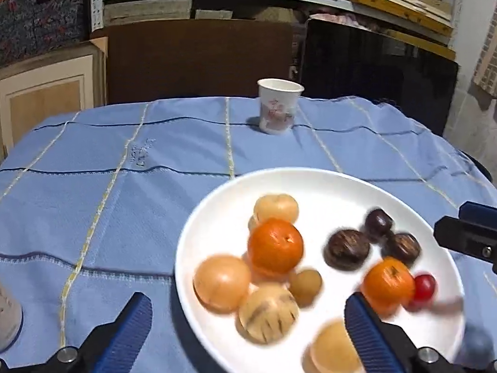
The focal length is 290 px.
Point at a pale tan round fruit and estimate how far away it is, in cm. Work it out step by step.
Location: (221, 281)
Opposite edges: (214, 311), (228, 255)
Size in pixels = sqrt((228 - 214)**2 + (311 - 255)**2) = 58 px
Real size ~ 4.2 cm
Depth = focal length * real size / size in pixels = 290 * 4.2 / 58 = 21.0 cm
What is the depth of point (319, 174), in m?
0.316
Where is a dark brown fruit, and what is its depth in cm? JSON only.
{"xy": [349, 248], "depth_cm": 24.2}
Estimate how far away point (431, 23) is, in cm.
102.3
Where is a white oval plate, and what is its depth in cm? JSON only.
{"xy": [333, 201], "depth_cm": 31.1}
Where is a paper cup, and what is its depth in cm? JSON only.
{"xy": [278, 96], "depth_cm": 41.3}
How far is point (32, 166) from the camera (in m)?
0.340
